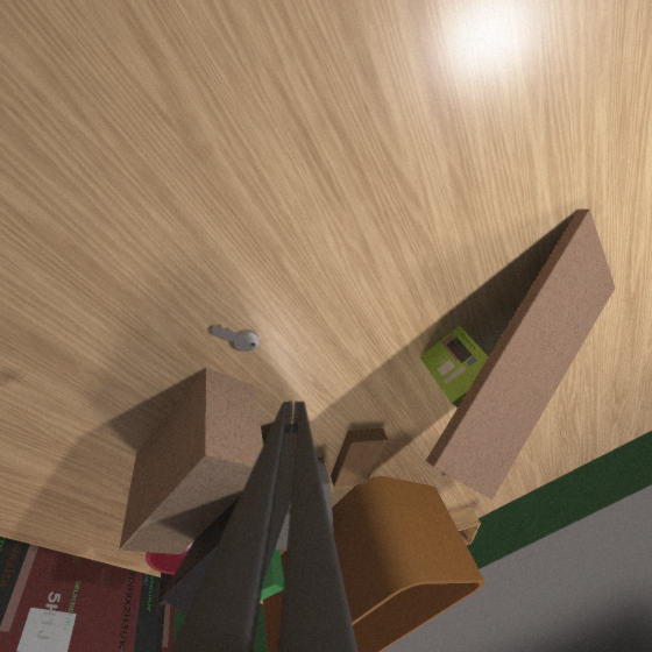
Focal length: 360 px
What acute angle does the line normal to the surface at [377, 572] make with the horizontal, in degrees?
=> 0°
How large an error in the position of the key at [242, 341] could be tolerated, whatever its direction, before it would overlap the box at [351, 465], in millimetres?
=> 154 mm
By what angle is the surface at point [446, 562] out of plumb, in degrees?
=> 0°
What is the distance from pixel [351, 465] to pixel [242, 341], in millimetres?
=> 202 mm
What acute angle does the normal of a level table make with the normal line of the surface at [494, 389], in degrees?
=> 25°
